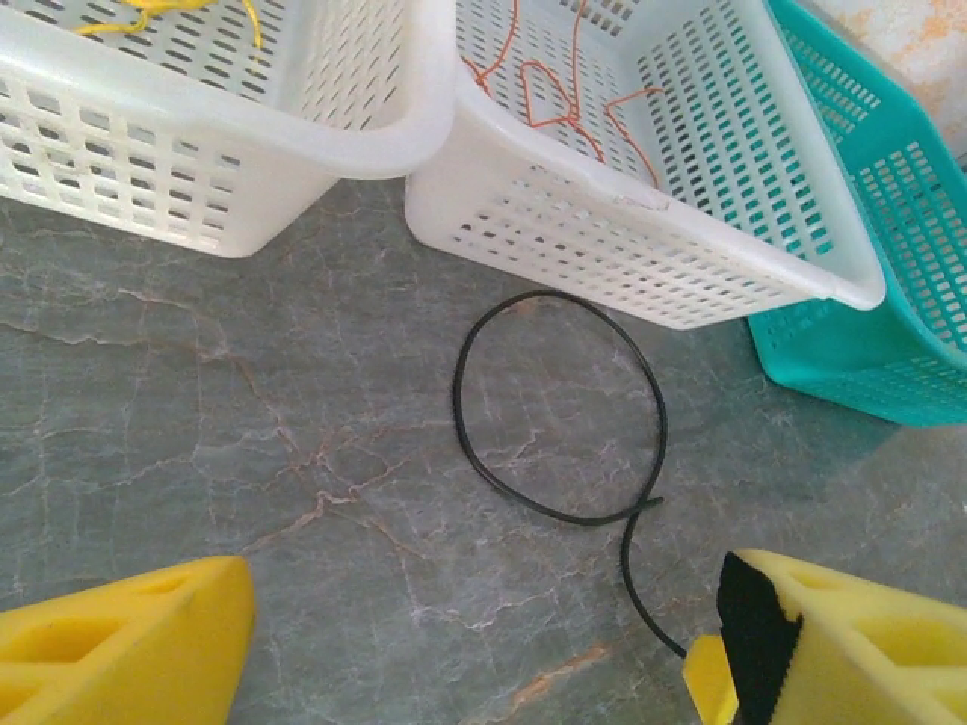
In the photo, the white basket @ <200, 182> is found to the left of the gripper.
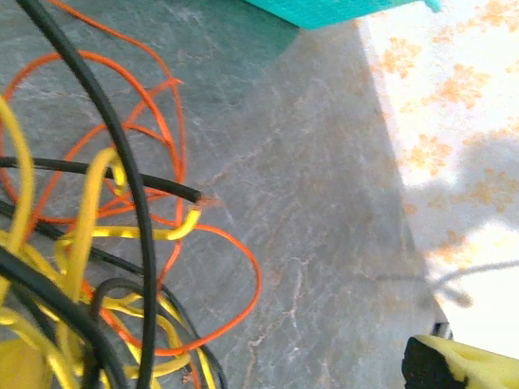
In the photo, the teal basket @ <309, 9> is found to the right of the gripper.
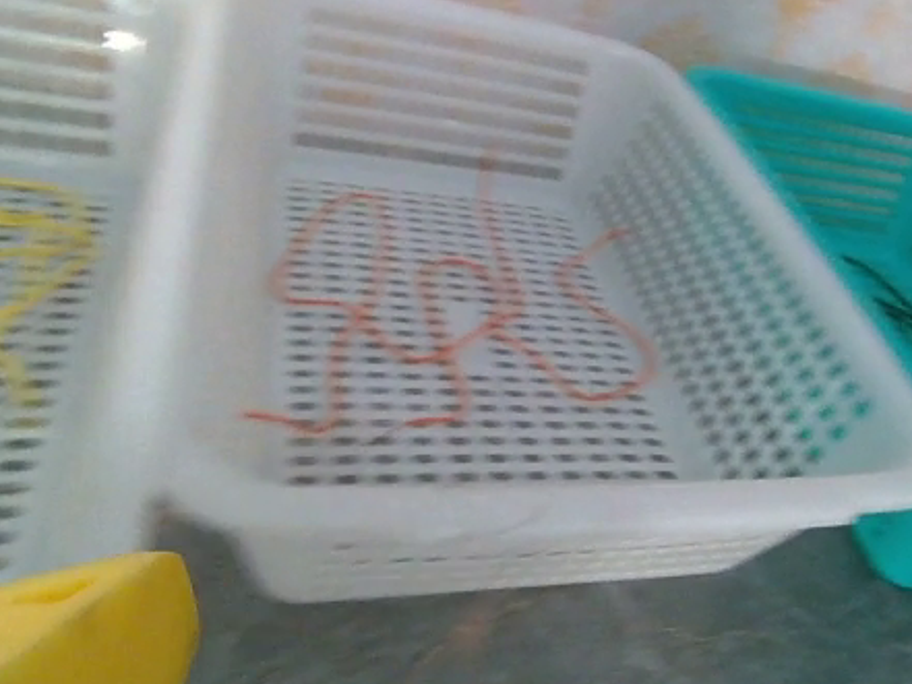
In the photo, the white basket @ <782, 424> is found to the right of the gripper.
